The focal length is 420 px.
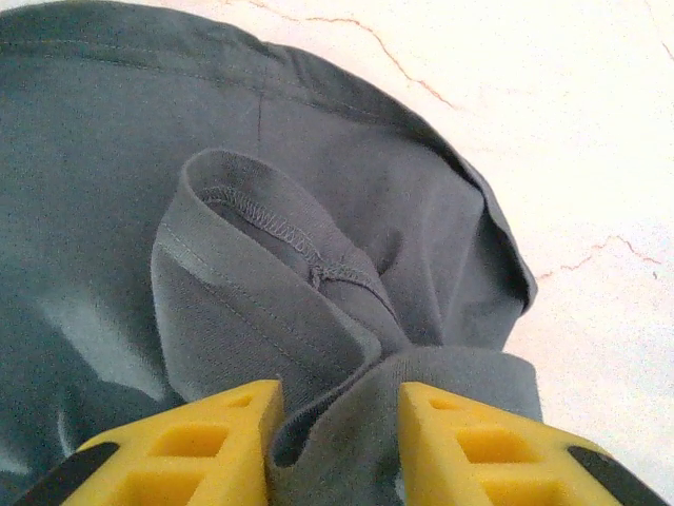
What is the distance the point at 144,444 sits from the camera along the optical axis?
0.064 m

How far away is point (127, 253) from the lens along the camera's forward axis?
0.143 meters

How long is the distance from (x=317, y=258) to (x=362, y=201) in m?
0.045

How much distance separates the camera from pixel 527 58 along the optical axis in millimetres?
254

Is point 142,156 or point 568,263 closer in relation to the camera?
point 142,156

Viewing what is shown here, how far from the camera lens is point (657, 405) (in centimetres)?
31.8

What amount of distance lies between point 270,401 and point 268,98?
133 mm

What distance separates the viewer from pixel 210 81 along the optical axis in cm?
16.4

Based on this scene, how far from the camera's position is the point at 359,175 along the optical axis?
181 millimetres

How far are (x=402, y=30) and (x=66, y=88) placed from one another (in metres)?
0.156

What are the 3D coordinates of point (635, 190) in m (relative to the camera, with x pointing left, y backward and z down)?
(-0.226, -0.308, -0.047)

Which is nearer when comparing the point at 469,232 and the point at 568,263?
the point at 469,232

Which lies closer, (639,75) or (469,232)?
(469,232)

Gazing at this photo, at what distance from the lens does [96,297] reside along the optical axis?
0.134 metres

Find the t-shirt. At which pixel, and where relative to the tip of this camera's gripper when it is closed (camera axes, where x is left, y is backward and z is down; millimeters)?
[116,200], offset (78, -50, -52)

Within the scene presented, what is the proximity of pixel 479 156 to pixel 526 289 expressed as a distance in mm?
78

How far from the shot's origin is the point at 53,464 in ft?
0.418

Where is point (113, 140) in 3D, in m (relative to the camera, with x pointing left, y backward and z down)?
(0.079, -0.146, -0.040)
